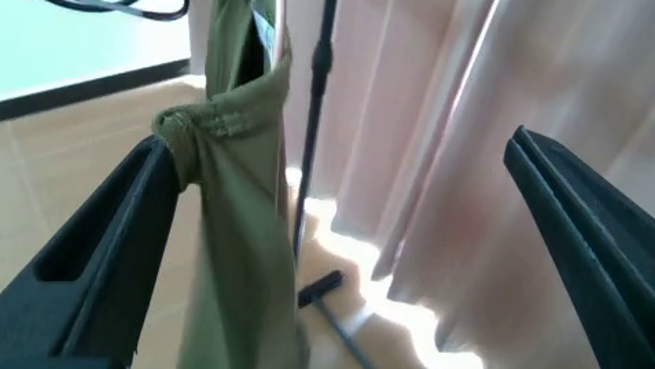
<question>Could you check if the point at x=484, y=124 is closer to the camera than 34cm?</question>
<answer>no</answer>
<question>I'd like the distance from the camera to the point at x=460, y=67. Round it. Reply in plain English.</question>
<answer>The point at x=460, y=67 sits about 80cm away.</answer>
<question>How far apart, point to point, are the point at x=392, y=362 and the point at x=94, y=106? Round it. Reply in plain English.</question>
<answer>Roughly 144cm in a straight line.</answer>
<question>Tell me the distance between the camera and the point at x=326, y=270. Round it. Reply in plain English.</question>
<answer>It's 128cm away.</answer>
